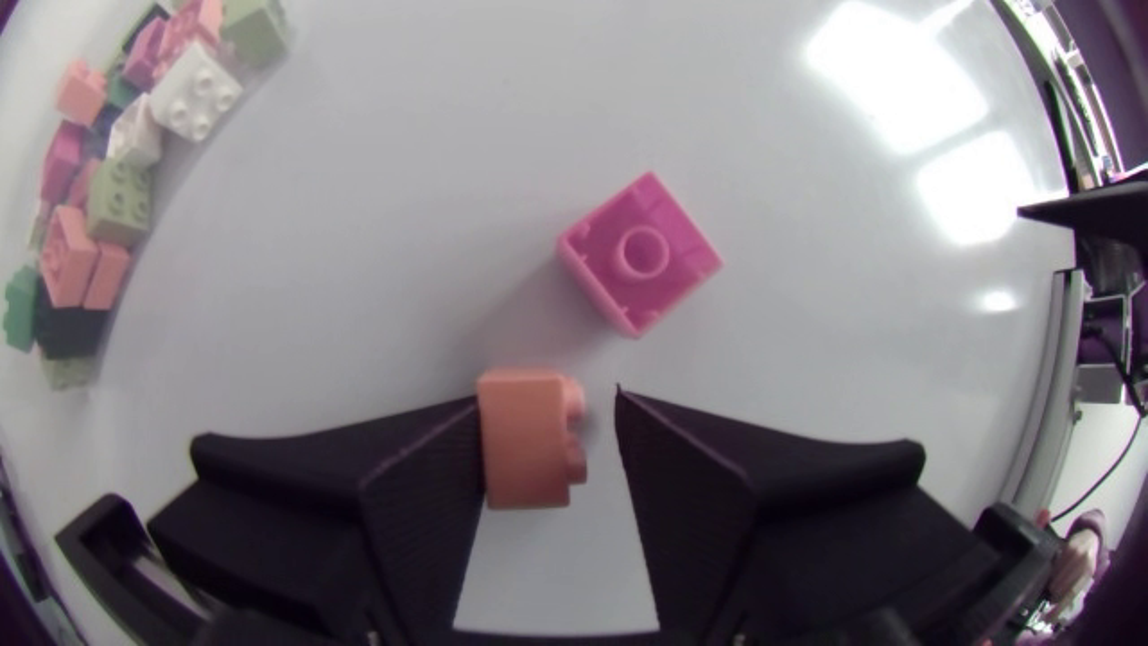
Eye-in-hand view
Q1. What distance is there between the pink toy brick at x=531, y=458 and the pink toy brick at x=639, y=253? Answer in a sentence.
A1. It's about 5.6 centimeters.

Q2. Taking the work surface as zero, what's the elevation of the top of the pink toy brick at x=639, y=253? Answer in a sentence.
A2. Its top is 2.3 centimeters up.

